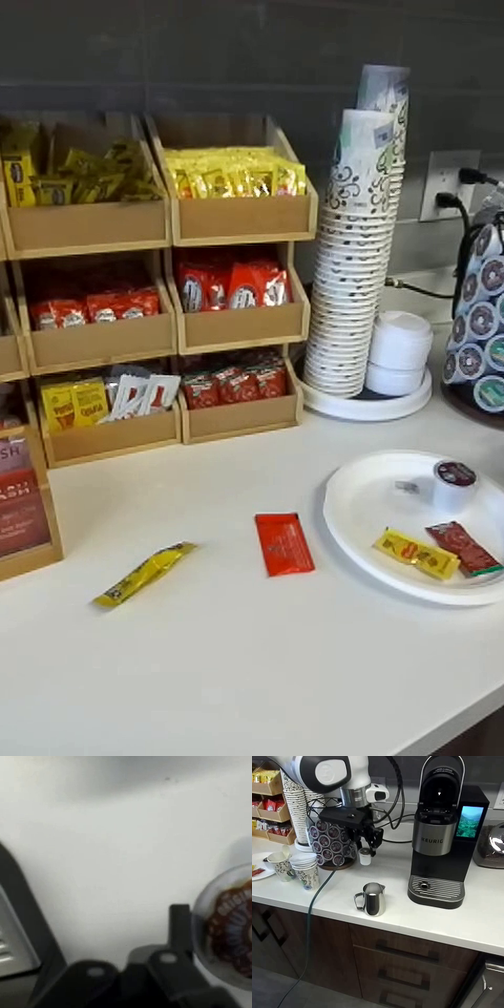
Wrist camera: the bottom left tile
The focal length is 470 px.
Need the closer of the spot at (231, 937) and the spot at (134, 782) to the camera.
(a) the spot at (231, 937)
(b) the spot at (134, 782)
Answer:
(a) the spot at (231, 937)
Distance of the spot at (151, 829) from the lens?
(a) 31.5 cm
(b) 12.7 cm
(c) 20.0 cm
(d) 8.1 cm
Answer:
(a) 31.5 cm
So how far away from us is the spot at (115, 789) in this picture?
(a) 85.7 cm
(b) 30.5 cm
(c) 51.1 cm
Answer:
(b) 30.5 cm
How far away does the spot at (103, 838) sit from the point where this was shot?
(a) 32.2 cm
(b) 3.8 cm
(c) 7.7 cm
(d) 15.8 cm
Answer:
(a) 32.2 cm
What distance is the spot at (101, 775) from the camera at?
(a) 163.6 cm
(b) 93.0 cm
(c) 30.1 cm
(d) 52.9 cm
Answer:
(c) 30.1 cm
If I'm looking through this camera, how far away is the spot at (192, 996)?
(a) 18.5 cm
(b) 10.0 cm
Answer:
(b) 10.0 cm
